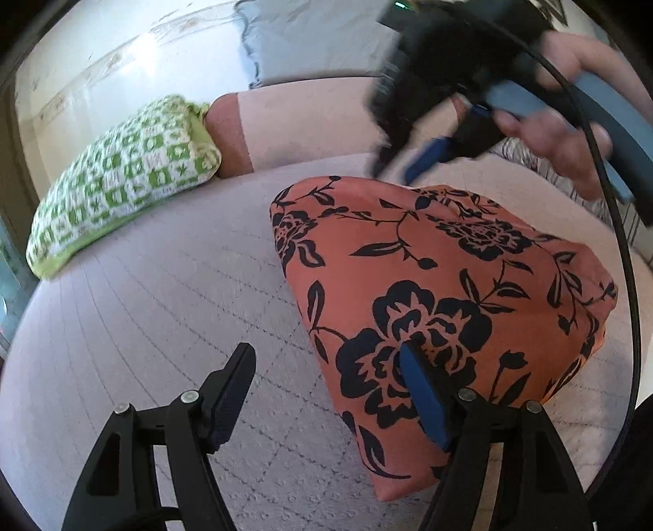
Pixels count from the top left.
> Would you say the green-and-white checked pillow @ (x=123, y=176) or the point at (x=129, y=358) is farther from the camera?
The green-and-white checked pillow @ (x=123, y=176)
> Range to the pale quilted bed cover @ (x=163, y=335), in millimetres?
195 mm
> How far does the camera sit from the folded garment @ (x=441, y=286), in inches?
5.4 in
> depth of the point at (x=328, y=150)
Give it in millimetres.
562 mm
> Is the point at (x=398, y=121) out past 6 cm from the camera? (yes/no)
Yes
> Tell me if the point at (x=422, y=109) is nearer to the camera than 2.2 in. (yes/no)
No
